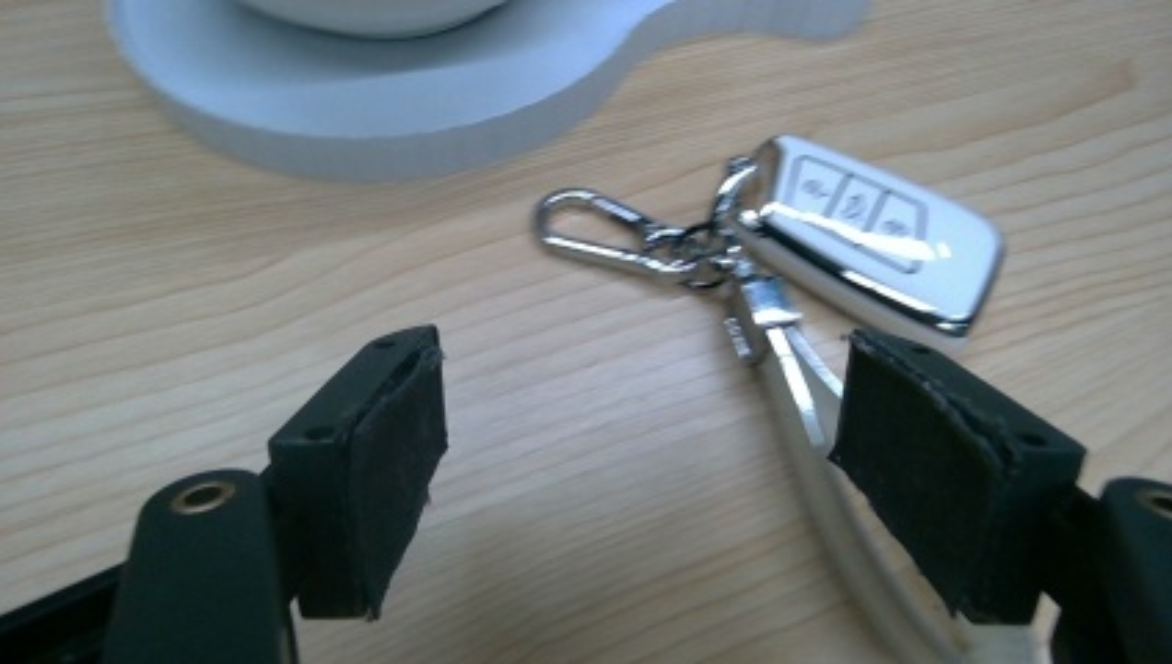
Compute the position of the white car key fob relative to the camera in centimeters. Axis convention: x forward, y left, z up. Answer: (14.6, -7.0, 2.2)
